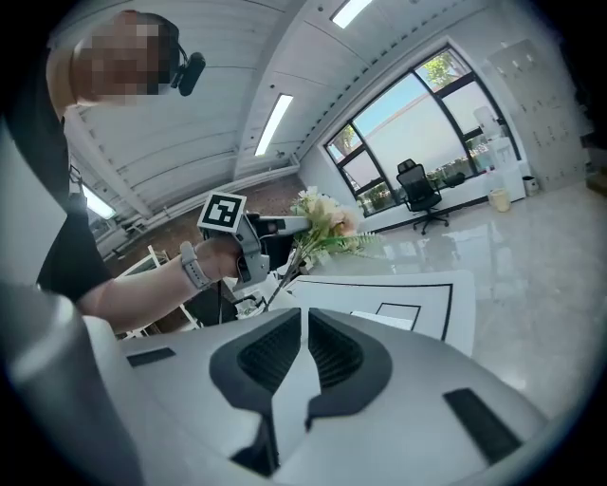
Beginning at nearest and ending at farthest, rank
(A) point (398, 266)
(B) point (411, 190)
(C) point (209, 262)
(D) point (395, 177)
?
(C) point (209, 262), (A) point (398, 266), (B) point (411, 190), (D) point (395, 177)

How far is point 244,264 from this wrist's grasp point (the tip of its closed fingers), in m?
0.135

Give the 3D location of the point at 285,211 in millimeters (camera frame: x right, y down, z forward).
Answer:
(-531, -717, 3645)

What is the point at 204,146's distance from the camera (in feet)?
5.640

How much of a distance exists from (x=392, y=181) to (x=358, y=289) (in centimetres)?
315.9

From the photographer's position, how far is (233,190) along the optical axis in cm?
287.9

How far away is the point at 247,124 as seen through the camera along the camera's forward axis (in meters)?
1.634

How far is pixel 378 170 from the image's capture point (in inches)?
108.31

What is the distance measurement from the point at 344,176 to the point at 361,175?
1.494ft

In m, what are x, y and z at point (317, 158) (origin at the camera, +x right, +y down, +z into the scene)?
(0.309, -2.090, 3.445)

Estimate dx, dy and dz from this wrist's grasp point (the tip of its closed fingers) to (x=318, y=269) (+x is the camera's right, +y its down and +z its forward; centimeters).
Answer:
(29.7, 63.7, 307.7)

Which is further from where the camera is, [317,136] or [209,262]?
[317,136]

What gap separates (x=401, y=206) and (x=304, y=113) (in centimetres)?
266.6

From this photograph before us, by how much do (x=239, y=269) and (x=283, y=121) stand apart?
299.7 centimetres

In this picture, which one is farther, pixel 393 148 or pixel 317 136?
pixel 317 136

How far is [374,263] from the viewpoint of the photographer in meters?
2.079

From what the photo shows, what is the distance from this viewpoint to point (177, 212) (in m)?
2.146

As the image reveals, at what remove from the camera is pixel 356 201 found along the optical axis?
3.346 metres

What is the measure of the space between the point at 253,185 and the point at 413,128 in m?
3.674

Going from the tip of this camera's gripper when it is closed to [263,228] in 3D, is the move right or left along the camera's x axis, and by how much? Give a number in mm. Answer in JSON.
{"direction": "left", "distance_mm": 61}

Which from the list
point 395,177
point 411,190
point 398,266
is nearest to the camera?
point 398,266

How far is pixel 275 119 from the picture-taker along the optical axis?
5.327ft

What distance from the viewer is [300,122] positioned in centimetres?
247.2

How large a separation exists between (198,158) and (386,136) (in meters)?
3.526

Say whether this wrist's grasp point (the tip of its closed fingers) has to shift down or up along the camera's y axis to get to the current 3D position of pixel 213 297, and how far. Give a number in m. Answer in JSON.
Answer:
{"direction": "down", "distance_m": 0.679}

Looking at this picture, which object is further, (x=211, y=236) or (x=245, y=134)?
(x=245, y=134)

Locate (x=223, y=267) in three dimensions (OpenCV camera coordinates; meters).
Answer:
(-0.126, 0.044, 0.199)
